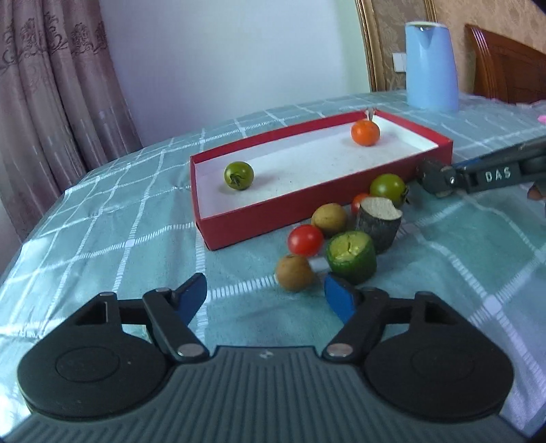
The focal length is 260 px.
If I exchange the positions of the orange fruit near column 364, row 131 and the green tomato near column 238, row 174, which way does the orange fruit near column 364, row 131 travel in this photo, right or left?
Left.
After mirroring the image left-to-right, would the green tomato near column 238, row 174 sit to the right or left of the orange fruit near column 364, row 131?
Right.
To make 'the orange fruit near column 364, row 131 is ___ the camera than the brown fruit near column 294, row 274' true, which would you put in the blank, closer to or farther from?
Farther from.
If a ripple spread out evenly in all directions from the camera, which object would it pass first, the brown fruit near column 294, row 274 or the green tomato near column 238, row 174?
The brown fruit.
